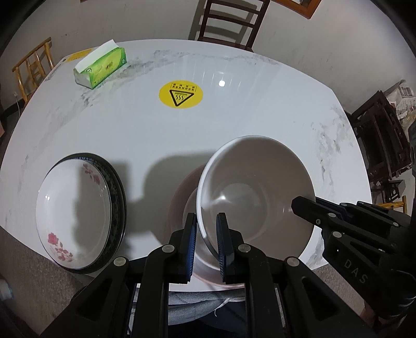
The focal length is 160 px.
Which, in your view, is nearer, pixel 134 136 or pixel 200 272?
pixel 200 272

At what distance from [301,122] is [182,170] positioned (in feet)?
1.13

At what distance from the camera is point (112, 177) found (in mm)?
210

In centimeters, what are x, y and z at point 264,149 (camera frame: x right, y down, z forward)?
(5.2, -2.5, 13.7)

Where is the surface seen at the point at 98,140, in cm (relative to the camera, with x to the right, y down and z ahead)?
(-20.8, -7.0, 25.1)

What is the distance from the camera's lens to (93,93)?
0.931ft

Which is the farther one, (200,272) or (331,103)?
(331,103)

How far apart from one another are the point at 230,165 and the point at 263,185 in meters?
0.05

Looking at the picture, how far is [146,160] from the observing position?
256 mm

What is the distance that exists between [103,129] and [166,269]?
30.2 centimetres

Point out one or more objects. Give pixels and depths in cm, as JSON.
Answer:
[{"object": "marble worktop", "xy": [260, 109], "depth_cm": 34.5}, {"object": "pinkish plate", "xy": [182, 192], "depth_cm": 16.4}, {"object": "white bowl", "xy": [255, 189], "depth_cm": 17.2}]

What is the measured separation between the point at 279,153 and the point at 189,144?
17.7 centimetres

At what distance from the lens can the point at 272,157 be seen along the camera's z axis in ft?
0.47

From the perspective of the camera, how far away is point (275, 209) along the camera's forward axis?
0.16 meters

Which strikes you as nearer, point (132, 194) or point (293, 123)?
point (132, 194)

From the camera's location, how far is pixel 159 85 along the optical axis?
1.044 feet

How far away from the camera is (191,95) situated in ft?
1.05

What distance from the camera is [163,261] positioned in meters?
0.07
